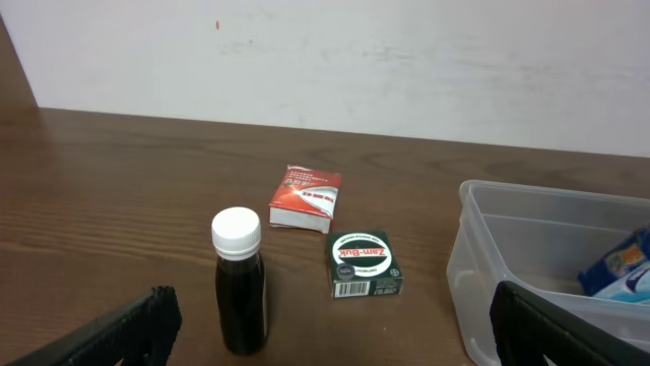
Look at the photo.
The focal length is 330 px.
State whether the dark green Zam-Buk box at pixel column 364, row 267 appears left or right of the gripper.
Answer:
Right.
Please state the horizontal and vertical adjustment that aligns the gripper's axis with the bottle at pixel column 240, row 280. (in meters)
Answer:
Left by 0.055 metres, down by 0.074 metres.
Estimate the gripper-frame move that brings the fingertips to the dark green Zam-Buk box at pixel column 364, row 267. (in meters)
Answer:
Right by 0.033 metres, down by 0.125 metres, forward by 0.162 metres.
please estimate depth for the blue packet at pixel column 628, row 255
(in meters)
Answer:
About 0.272 metres.
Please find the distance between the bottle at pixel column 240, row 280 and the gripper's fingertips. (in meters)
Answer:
About 0.128 metres.
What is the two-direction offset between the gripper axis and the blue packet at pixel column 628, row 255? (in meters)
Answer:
Right by 0.251 metres, down by 0.101 metres.
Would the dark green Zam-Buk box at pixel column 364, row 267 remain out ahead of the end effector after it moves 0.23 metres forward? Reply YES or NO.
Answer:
NO.
